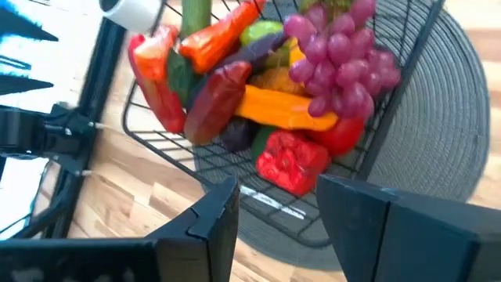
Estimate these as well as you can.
Q: Is the red pepper at (293, 160) on the gripper's line, within 0.96 inches? True or false?
A: false
Q: What forward advance puts the fingertips level with the red pepper at (293, 160)? Use a full sentence.
A: Moving straight along its axis, the tool tip reaches the level of the red pepper at (293, 160) after 5.1 inches.
